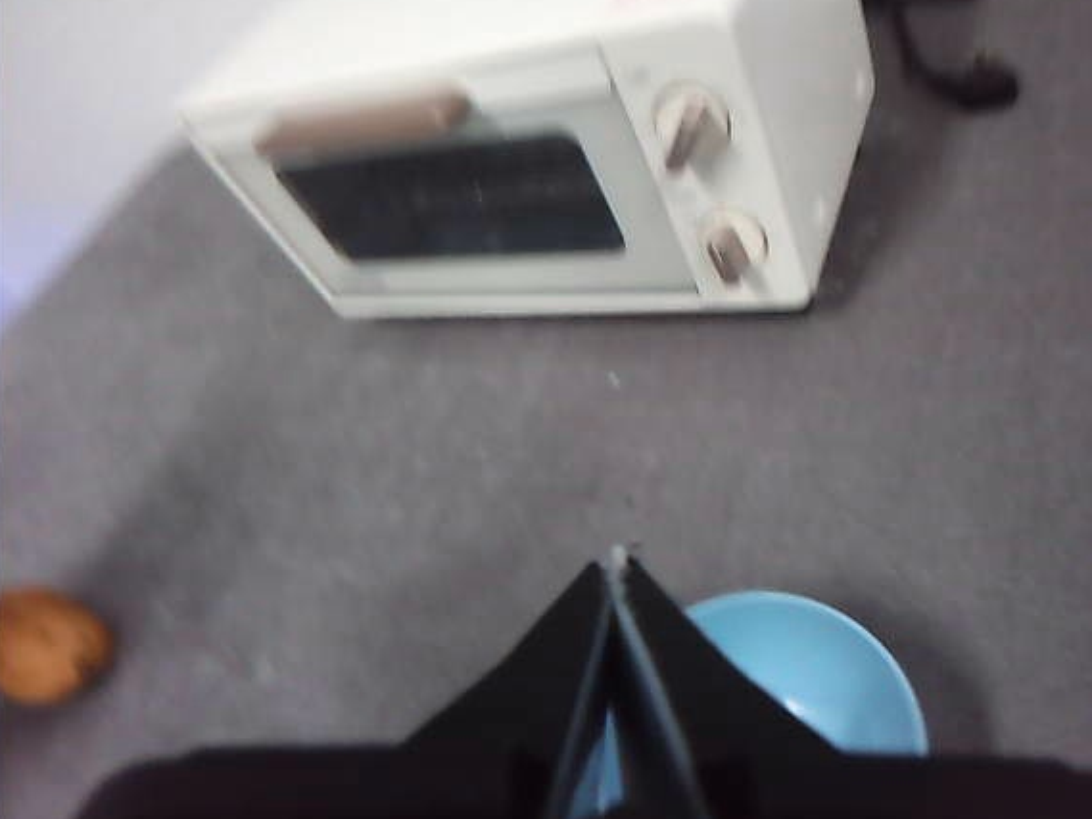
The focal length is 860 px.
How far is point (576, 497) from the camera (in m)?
0.485
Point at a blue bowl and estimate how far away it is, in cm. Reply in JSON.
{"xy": [818, 676], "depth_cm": 35.7}
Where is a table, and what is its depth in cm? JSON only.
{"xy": [1027, 396], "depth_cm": 42.6}
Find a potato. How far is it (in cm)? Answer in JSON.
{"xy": [43, 645], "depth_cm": 49.9}
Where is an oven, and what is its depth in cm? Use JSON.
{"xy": [549, 127], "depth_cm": 43.8}
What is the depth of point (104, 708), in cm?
51.0
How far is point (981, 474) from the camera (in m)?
0.410
